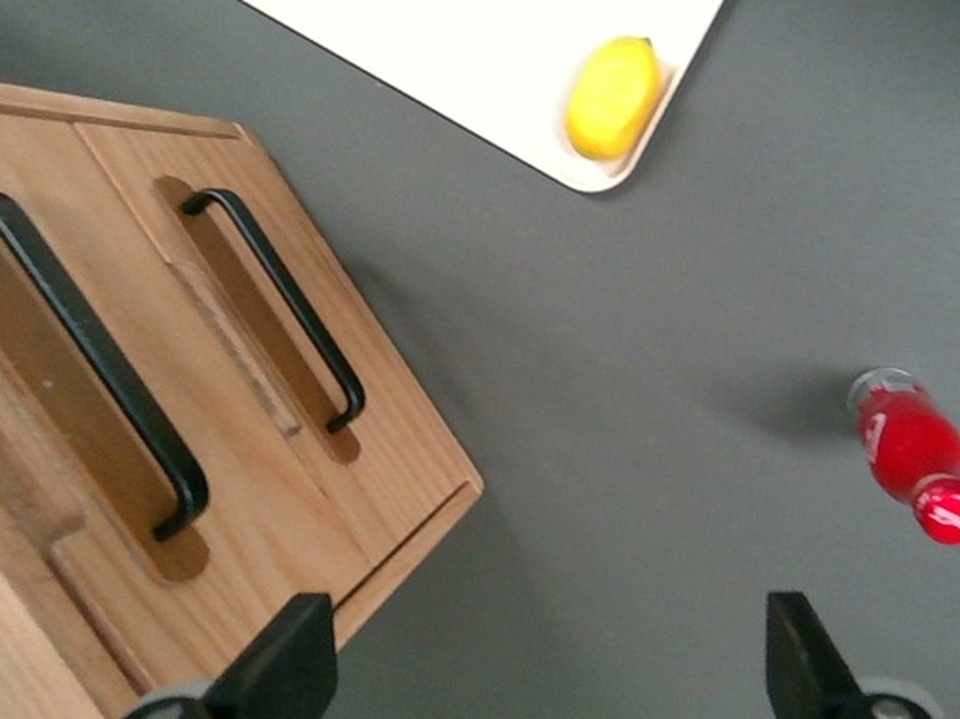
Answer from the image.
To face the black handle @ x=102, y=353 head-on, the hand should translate 194 mm to the left and 34 mm up.
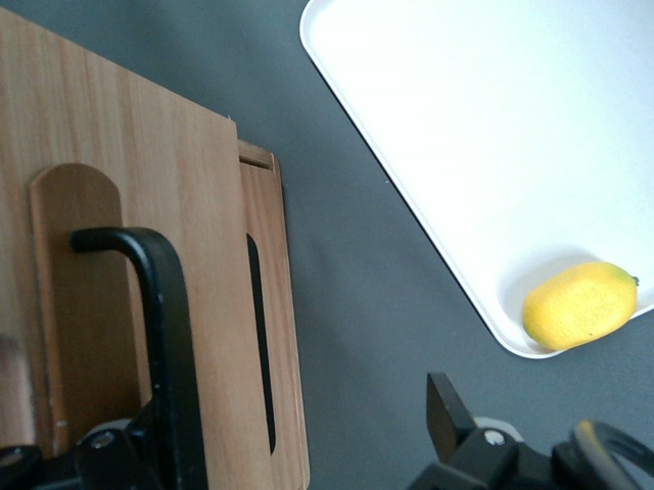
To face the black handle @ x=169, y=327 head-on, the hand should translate 37 mm to the left and 35 mm up.
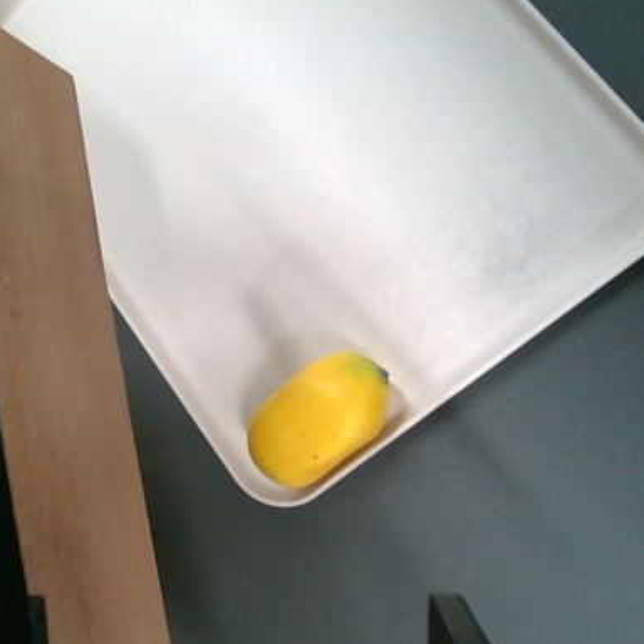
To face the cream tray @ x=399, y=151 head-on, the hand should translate 75 mm to the right and 150 mm up.
